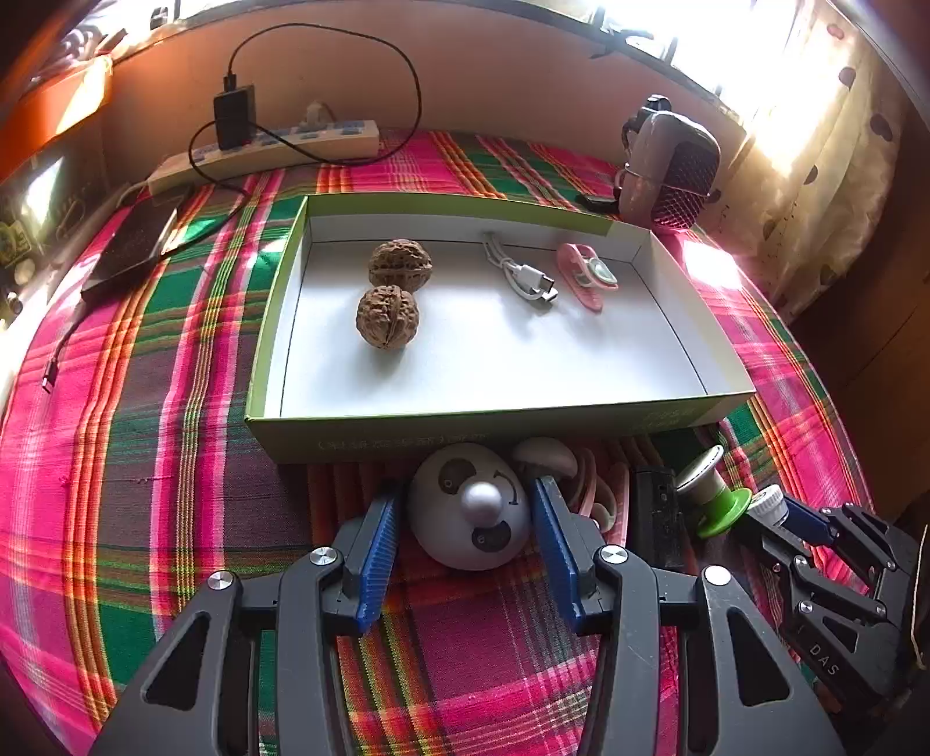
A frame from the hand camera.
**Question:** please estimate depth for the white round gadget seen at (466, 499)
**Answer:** 10.6cm.

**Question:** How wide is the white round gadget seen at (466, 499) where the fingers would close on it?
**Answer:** 4.0cm.

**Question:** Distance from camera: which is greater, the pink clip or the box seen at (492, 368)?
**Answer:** The pink clip.

